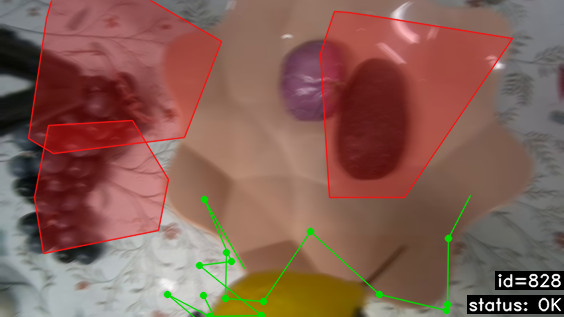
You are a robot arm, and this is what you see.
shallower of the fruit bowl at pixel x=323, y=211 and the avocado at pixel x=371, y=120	avocado
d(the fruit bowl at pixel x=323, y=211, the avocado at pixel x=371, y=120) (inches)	3.1
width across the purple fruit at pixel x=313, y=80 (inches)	1.9
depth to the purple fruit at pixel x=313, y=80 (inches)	7.6
